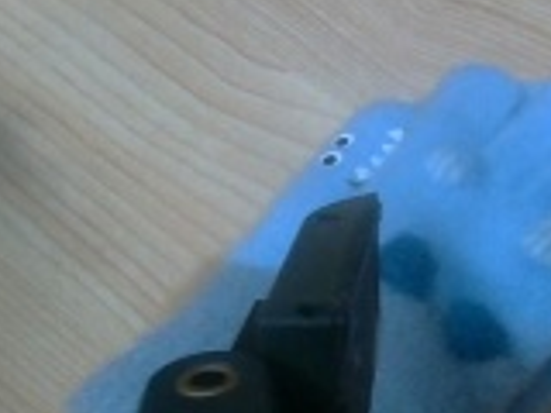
Work out whether the point at [187, 32] or the point at [504, 308] is the more distant one.
point at [187, 32]
Work out whether the point at [74, 15] or the point at [487, 139] is the more distant one.
point at [74, 15]
Work out whether the point at [308, 273] or the point at [108, 228] is the more distant one.
point at [108, 228]
The point at [191, 301] is how far from the camera (centimetres)?
18.4
